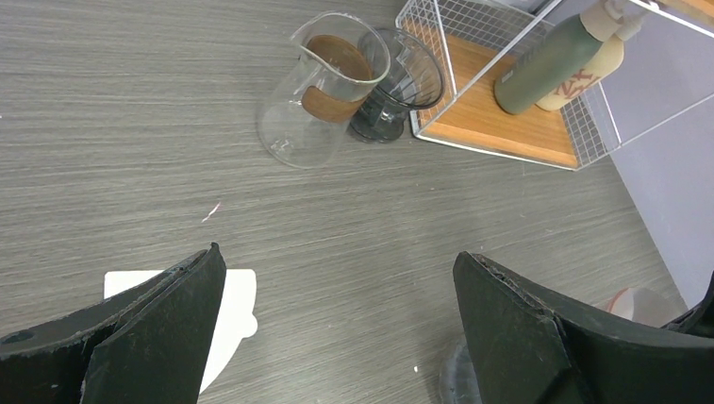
Question: Guess how far the surface at 478,338 is from the lens. Give it in cm. Leave out the unit.
Answer: 12.4

Question: Please compare the surface at 570,192 and the spare filter @ 233,313 and say which is nearer to the camera.
Answer: spare filter @ 233,313

Question: How far do you reckon the spare filter @ 233,313 is from the surface at 390,159? Give it in cm. Leave out the unit.
Answer: 24.8

